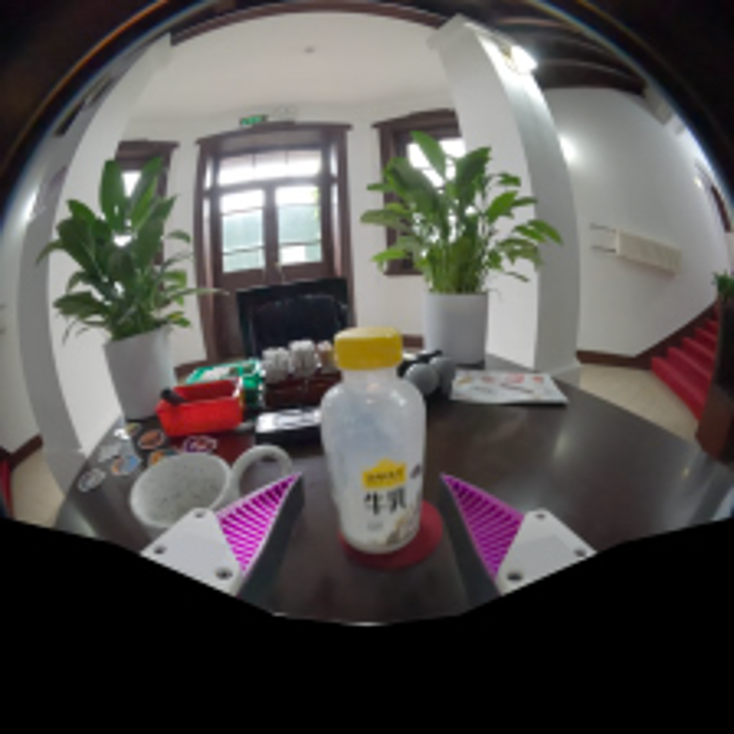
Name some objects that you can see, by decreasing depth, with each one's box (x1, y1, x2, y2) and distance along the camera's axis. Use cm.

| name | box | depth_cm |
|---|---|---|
| black chair | [236, 279, 351, 357] | 92.8 |
| gray round object | [429, 357, 455, 396] | 45.8 |
| brown tray | [262, 374, 341, 410] | 45.1 |
| gray round object | [403, 364, 439, 396] | 43.1 |
| red box | [157, 380, 242, 436] | 36.8 |
| round sticker | [115, 423, 141, 439] | 36.8 |
| round sticker | [138, 429, 164, 449] | 36.0 |
| smartphone | [256, 410, 321, 446] | 35.7 |
| round sticker | [184, 436, 216, 452] | 35.0 |
| red round coaster | [338, 501, 442, 570] | 21.6 |
| white speckled mug | [131, 446, 292, 537] | 19.1 |
| plastic milk bottle | [321, 328, 426, 554] | 15.5 |

